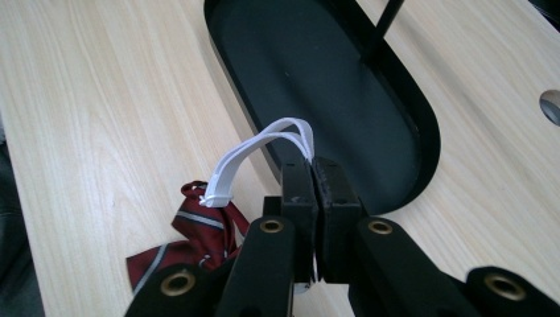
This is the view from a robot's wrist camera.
Estimate, in the real 3D scene, the distance from the spot at (365, 256) to the spot at (45, 89). Give it in centimetres. Leave out the unit. 32.7
Find the distance between the spot at (506, 304) and the camera. Give it in centimetres. Leave out the unit. 5.0
Which is more close to camera, the spot at (274, 46) or the spot at (350, 245)? spot at (350, 245)
hey which is further back, the spot at (365, 256) or the spot at (472, 171) spot at (472, 171)
Give me the depth of the spot at (45, 89). Give it in centimetres. Leave out the unit. 26.8
Camera-to-spot at (526, 178) range, in centimetres? Leave out the unit. 28.2
